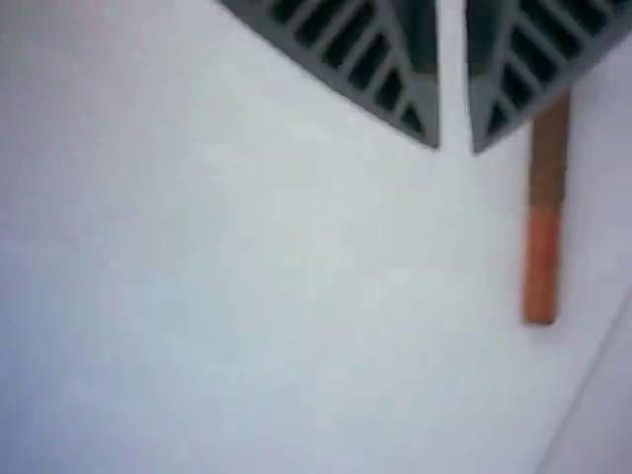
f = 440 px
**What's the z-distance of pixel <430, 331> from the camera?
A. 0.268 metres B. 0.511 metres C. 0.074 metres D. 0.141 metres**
A

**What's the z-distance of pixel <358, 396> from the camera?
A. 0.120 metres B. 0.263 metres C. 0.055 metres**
B

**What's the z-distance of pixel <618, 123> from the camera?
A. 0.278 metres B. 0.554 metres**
A

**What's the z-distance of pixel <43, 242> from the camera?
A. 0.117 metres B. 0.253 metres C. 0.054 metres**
B

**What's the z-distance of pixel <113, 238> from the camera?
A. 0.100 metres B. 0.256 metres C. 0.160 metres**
B

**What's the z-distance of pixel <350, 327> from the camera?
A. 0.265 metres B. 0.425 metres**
A

